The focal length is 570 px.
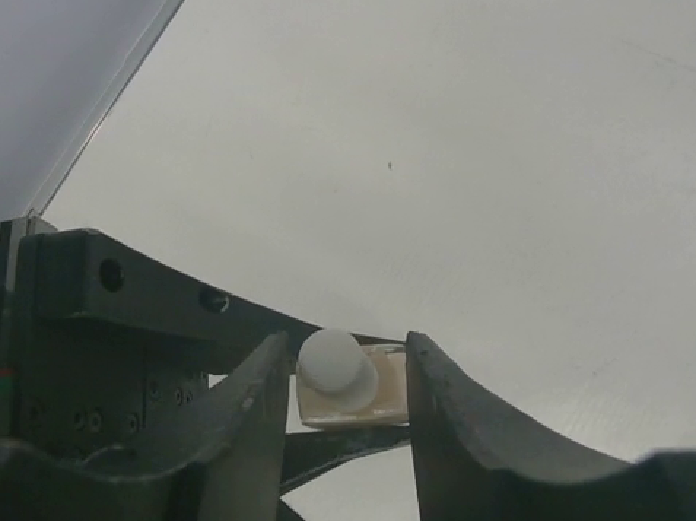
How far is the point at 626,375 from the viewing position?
1.272 feet

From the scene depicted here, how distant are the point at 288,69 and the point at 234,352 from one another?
1.377 feet

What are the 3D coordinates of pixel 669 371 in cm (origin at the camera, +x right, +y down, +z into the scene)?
(21.8, 7.5, 38.0)

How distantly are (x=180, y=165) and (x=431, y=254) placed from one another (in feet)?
0.841

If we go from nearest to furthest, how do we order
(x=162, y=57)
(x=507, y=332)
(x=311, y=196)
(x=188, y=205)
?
(x=507, y=332), (x=311, y=196), (x=188, y=205), (x=162, y=57)

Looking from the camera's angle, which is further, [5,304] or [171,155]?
[171,155]

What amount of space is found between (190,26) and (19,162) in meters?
0.234

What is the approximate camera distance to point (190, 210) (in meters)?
0.526

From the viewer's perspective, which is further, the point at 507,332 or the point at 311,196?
the point at 311,196

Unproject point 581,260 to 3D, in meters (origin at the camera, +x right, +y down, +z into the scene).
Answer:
(0.171, 0.000, 0.414)

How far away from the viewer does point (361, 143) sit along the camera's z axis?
1.603ft

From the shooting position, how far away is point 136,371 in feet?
0.489

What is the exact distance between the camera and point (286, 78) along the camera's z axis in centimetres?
52.7

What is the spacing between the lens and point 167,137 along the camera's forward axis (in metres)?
0.553

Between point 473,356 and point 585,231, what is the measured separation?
124mm

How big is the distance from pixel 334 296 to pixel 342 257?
0.033 meters

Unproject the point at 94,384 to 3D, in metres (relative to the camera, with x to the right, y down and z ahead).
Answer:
(-0.060, 0.029, 0.134)

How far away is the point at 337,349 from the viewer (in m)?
0.160

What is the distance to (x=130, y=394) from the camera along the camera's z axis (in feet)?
0.478

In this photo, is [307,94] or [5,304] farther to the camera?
[307,94]

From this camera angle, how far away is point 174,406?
6.42 inches

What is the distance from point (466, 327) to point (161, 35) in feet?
1.401

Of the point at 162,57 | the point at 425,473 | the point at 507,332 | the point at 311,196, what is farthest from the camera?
the point at 162,57
